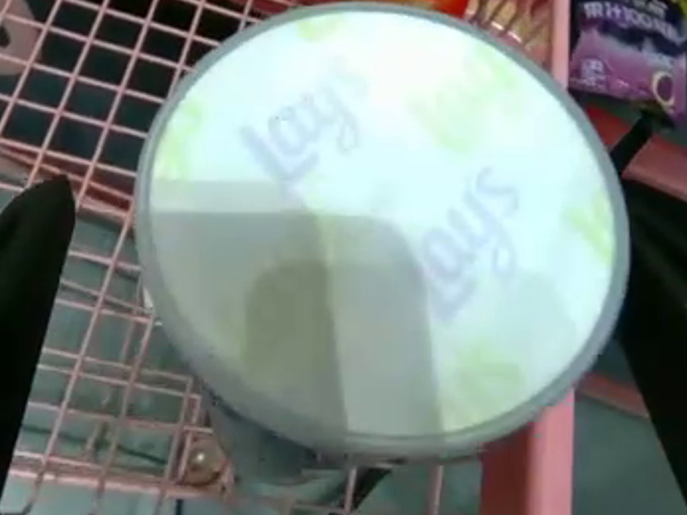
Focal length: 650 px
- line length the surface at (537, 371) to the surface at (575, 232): 2 cm.
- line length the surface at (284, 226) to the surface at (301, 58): 3 cm.
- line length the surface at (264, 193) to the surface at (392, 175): 2 cm.
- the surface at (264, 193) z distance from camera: 9 cm.
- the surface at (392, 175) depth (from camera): 10 cm.
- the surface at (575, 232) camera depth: 10 cm.
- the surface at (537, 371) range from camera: 9 cm.
